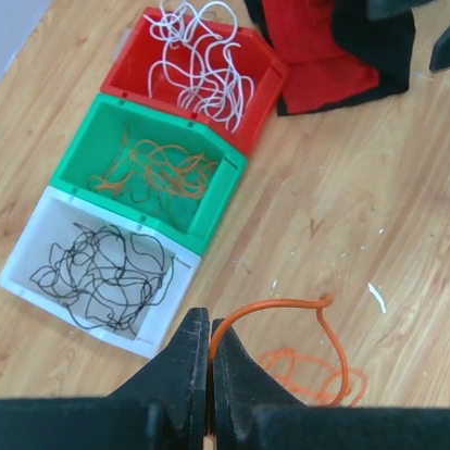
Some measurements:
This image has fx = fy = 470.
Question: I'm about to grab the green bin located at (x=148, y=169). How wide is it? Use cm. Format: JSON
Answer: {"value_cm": 12.1}

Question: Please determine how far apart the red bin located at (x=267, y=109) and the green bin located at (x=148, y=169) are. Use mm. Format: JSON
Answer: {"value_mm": 152}

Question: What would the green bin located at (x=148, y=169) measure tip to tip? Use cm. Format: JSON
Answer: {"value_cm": 18.5}

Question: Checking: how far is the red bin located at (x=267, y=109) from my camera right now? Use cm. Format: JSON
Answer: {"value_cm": 52.9}

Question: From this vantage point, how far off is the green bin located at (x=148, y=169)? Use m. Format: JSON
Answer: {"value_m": 0.541}

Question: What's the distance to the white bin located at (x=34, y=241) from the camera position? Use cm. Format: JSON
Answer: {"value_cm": 51.1}

